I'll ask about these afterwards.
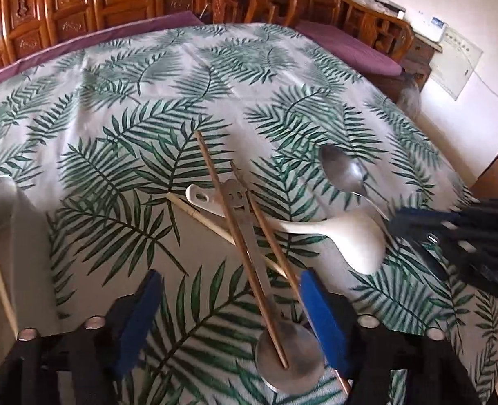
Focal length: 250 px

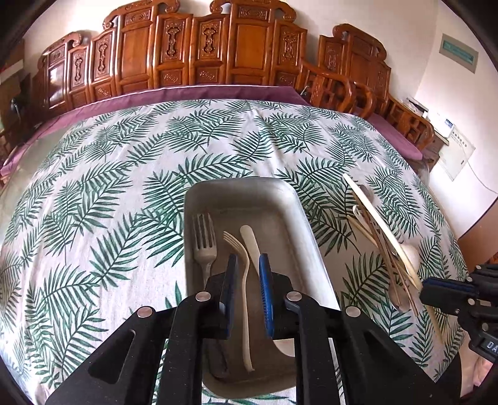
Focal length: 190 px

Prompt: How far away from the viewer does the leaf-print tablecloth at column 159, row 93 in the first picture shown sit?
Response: The leaf-print tablecloth at column 159, row 93 in the first picture shown sits about 11.0 inches away.

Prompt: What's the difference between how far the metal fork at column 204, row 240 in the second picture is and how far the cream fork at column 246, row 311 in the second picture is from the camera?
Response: The metal fork at column 204, row 240 in the second picture is 1.5 inches farther back.

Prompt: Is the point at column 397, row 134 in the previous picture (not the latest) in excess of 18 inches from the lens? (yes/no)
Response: No.

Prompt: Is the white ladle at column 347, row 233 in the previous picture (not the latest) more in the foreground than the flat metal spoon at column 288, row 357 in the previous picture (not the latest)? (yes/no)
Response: No.

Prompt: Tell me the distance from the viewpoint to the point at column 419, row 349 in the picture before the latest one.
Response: It's roughly 2.3 inches from the lens.

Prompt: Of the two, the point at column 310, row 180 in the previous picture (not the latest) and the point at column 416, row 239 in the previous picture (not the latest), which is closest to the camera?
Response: The nearer one is the point at column 416, row 239 in the previous picture (not the latest).

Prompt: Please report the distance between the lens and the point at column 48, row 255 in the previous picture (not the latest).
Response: About 5.7 inches from the camera.

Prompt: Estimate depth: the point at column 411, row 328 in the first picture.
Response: About 6.3 inches from the camera.

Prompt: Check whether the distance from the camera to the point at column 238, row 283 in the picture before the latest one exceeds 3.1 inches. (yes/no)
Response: Yes.

